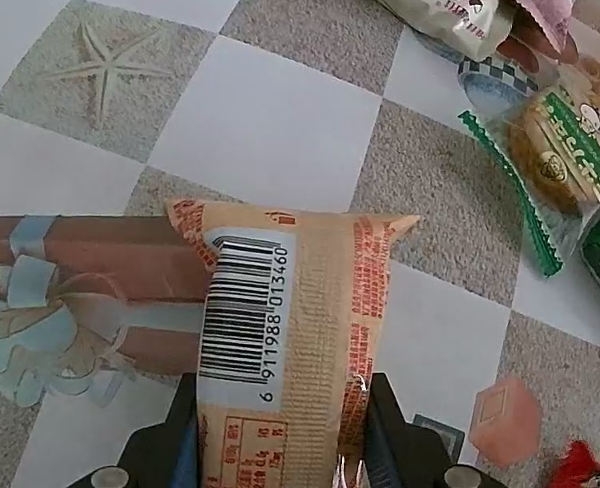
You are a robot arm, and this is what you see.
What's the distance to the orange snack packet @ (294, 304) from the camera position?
Roughly 0.103 m.
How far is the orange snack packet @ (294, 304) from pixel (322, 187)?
I get 0.066 m.
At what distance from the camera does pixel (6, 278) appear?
Its depth is about 0.131 m.
